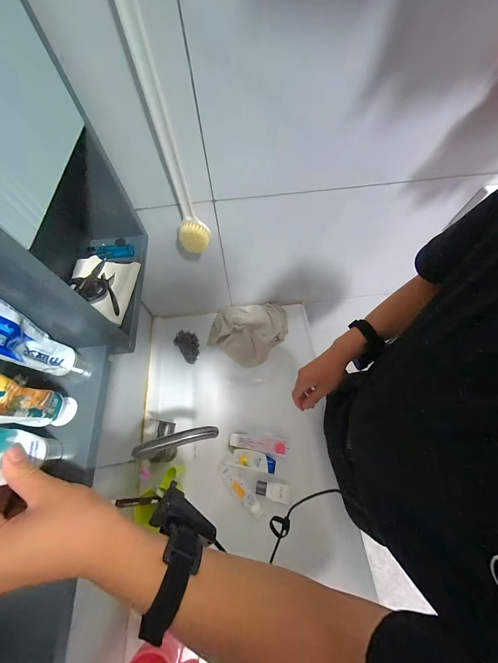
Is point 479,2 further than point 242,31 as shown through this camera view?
Yes

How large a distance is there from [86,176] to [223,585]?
54.4 centimetres

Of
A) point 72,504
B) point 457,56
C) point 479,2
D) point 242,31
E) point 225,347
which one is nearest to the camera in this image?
point 72,504

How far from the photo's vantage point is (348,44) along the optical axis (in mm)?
267

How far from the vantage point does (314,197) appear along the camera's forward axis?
447mm

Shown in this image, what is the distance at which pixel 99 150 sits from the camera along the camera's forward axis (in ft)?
1.074

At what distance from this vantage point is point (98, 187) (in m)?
0.369

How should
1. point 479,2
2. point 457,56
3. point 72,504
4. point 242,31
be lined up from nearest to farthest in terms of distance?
1. point 72,504
2. point 242,31
3. point 479,2
4. point 457,56

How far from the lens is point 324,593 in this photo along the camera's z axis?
239mm

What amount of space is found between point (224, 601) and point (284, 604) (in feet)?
0.193

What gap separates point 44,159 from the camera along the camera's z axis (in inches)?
14.01

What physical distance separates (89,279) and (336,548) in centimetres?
73.1

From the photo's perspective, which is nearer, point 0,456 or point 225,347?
point 0,456

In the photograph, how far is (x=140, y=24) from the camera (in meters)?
0.247

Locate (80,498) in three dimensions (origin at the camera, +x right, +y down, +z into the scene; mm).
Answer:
(-156, 155, 212)

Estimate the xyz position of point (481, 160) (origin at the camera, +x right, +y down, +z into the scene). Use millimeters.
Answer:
(421, -310, 415)

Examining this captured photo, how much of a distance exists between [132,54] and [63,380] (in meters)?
0.400

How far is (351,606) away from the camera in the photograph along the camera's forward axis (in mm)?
229

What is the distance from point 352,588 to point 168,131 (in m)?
0.871

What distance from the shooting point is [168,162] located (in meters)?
0.365

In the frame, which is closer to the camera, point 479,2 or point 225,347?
point 479,2

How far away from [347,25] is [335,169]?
231 millimetres

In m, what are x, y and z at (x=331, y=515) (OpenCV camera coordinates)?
(0.199, 0.445, 0.554)
